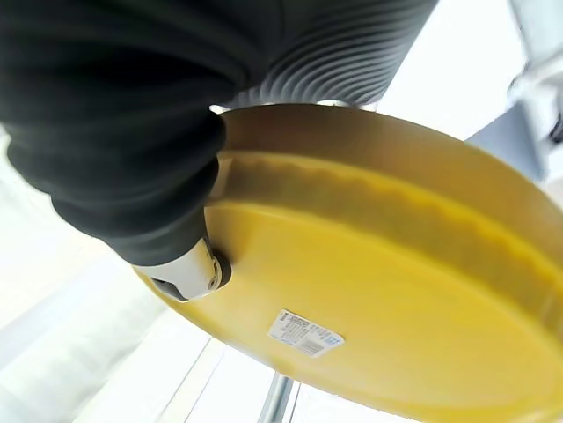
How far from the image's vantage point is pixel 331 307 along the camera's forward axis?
129mm

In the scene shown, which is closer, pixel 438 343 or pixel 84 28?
pixel 84 28

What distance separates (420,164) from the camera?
71 millimetres

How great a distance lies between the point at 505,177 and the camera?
0.077 m

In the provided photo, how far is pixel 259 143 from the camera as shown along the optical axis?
81 millimetres

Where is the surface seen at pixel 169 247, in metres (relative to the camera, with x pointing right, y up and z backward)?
(-0.025, -0.006, -0.071)

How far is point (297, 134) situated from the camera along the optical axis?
0.263 ft

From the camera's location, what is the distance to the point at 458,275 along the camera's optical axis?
0.222ft

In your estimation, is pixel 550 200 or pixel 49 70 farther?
pixel 550 200

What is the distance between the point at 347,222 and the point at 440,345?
0.282ft

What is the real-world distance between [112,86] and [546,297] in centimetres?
11.0

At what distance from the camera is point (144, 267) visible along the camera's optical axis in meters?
0.078

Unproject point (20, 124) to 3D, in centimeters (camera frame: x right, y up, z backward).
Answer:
(-4.0, 1.6, -4.4)

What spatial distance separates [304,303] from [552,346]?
87 millimetres

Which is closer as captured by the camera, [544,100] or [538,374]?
[538,374]

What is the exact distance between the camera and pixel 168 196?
6.0 cm

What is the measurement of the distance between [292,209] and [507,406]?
15.7cm
